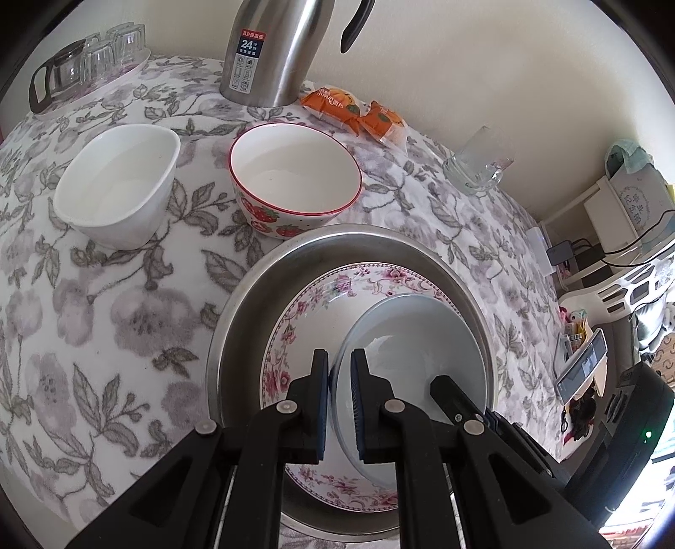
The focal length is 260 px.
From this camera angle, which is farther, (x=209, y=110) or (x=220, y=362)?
(x=209, y=110)

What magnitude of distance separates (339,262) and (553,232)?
803 millimetres

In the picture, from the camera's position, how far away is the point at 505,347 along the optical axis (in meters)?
0.31

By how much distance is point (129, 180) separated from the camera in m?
0.18

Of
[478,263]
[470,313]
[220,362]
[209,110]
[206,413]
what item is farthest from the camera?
[478,263]

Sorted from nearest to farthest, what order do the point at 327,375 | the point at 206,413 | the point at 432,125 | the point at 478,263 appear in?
the point at 327,375 → the point at 206,413 → the point at 478,263 → the point at 432,125

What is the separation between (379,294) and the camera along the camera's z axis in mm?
202

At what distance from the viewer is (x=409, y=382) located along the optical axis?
0.16m

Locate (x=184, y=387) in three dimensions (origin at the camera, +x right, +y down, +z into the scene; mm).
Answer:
(-111, 71, 156)

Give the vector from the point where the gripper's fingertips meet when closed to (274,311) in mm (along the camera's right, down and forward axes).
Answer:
(-36, -22, 19)

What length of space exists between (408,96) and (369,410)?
53.9 cm

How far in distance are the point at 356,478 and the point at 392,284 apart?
14.9 centimetres

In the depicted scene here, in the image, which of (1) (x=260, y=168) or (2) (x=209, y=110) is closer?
(1) (x=260, y=168)

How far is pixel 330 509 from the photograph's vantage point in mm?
115

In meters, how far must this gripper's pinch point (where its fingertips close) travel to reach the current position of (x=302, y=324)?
0.04

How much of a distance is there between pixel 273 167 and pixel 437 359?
0.23 meters

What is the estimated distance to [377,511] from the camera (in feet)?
0.40

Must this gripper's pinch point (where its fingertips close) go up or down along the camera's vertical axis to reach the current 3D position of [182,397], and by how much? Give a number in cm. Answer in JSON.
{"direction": "down", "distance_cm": 4.3}

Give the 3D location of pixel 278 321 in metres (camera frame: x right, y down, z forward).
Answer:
(-0.033, 0.018, 0.144)

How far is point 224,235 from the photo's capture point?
0.684ft

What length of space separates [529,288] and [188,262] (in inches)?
20.88

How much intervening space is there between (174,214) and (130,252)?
5.4cm

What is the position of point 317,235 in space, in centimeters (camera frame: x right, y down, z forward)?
(-1.3, -3.7, 17.4)

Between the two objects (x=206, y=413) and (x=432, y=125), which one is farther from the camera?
(x=432, y=125)

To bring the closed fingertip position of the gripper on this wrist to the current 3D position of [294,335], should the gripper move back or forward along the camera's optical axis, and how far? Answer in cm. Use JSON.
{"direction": "forward", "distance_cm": 3.1}

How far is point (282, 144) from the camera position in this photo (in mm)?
220

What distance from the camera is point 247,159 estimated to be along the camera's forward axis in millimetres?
206
